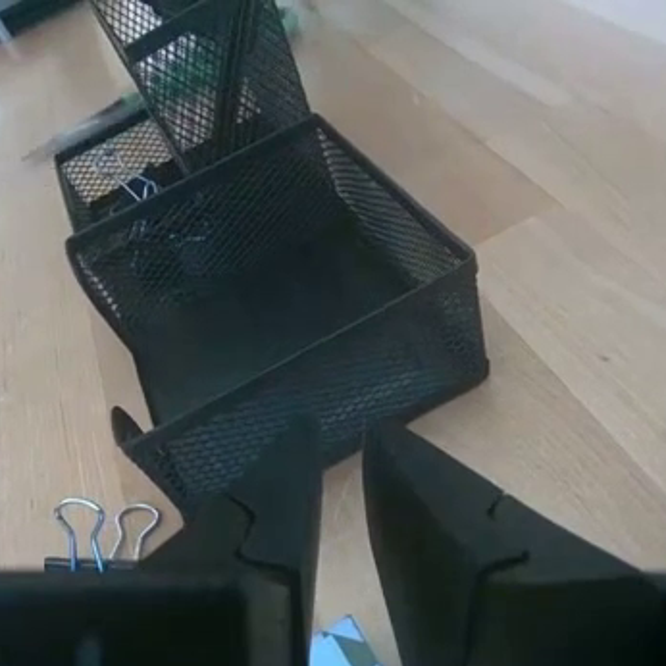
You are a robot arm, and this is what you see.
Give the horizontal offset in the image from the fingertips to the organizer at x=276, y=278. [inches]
left: 0.6 inches
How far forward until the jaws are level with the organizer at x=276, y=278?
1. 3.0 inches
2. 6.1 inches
2.
